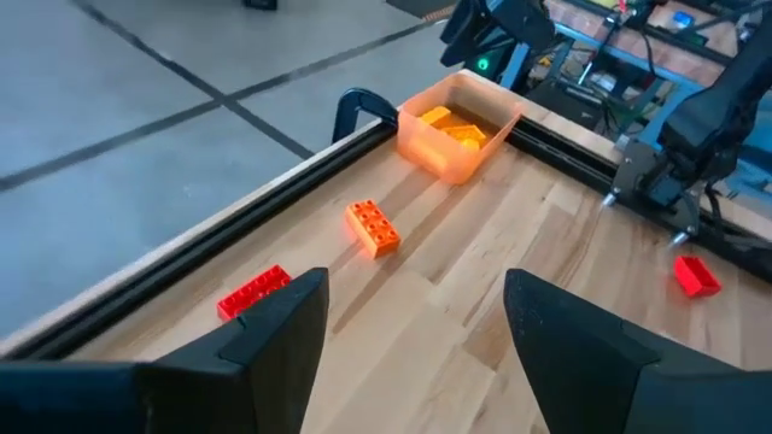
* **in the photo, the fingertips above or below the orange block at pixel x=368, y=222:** below
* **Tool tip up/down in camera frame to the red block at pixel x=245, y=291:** down
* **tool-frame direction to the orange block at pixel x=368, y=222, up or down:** down
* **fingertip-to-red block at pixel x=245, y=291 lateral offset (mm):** left: 132
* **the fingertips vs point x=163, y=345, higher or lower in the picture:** higher
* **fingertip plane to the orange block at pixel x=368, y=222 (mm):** 297
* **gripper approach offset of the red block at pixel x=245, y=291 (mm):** 194
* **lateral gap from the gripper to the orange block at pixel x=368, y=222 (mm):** left: 33
